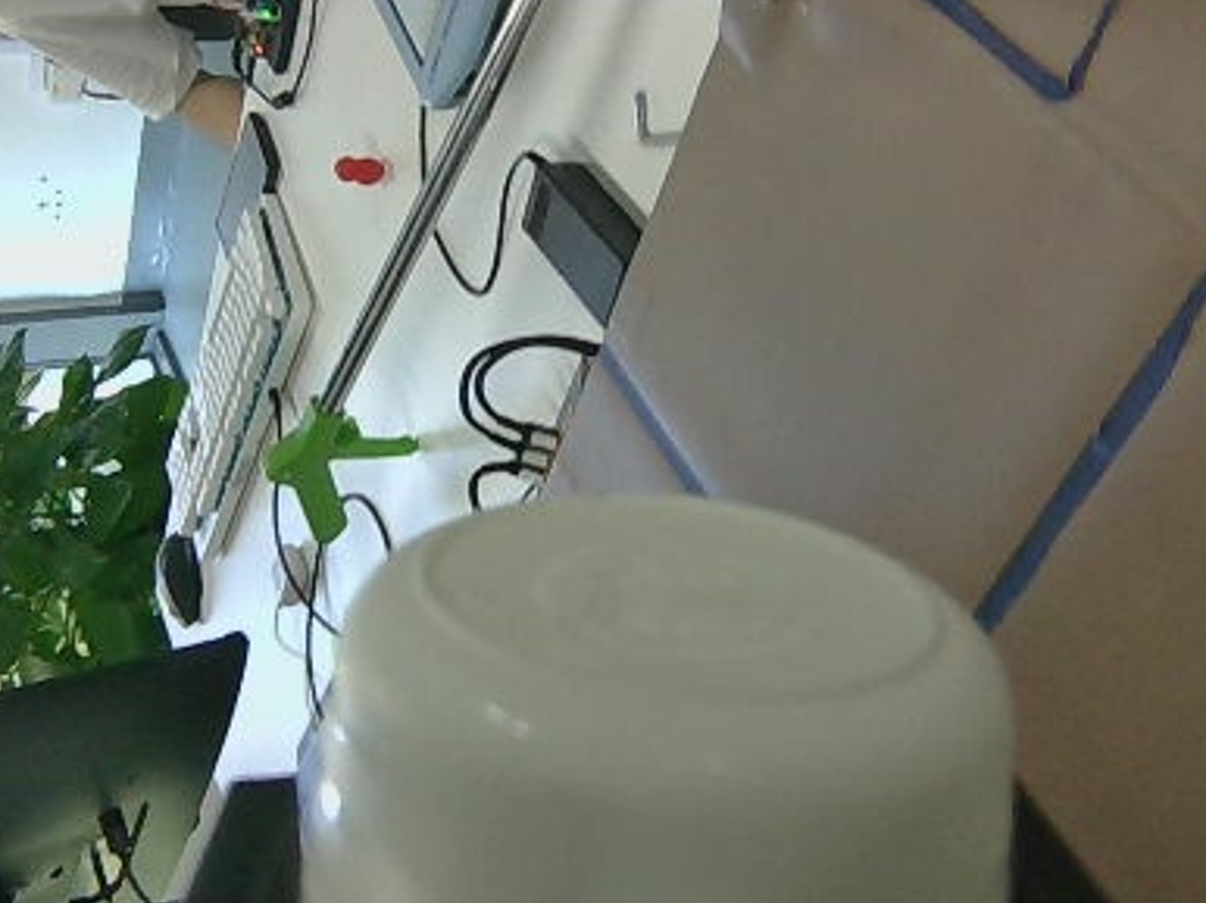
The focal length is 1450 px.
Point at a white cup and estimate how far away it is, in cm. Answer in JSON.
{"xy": [660, 767], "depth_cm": 11.0}
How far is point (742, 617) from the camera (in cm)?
12.8
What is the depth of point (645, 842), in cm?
11.0
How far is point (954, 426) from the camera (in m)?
0.511
